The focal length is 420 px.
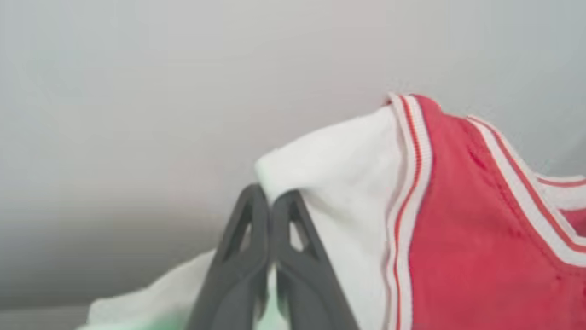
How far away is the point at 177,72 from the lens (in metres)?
0.308

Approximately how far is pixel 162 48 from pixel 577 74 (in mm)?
436

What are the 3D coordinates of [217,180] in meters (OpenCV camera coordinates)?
(-0.073, 0.015, 0.402)

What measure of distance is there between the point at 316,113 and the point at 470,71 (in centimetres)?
15.6

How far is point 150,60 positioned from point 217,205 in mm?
177

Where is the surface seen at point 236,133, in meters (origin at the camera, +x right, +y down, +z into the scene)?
(-0.050, -0.028, 0.367)

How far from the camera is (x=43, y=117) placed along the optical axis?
301 millimetres

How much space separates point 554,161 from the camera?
22.19 inches

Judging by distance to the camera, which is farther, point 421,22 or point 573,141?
point 573,141

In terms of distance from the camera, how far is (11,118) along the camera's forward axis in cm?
29.4

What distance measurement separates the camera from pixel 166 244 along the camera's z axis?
439 millimetres

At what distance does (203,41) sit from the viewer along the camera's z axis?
296 mm

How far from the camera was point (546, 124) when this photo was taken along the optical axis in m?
0.501

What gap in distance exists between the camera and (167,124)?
13.33 inches

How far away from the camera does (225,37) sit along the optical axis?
30.0 centimetres

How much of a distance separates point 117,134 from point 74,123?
3.3 cm

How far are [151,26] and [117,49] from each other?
3.0cm

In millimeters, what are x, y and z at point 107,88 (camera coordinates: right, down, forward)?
(-137, -56, 300)

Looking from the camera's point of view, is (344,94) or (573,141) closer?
(344,94)

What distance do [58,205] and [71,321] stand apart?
4.12 inches
